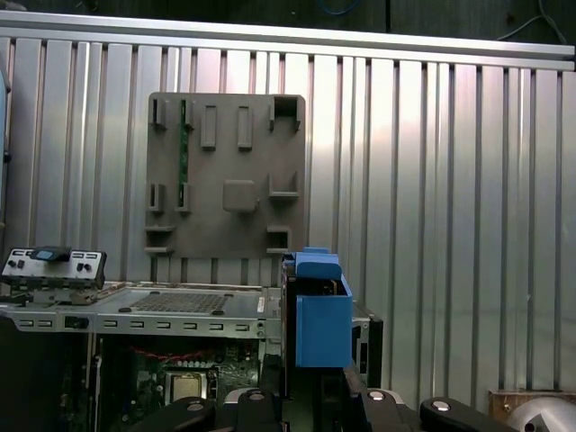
Give me the depth of the spot at column 506, row 240.
0.493 m

Which object, the disk at column 320, row 316 or the spot at column 507, row 123, has more distance to the camera?
The spot at column 507, row 123

Which one is more in the foreground, the spot at column 15, row 82 or the spot at column 226, row 188?
The spot at column 226, row 188

Give me the range from the camera to the spot at column 497, row 318.
0.489 m

What is the distance between the camera and the spot at column 390, row 262?
0.484 m

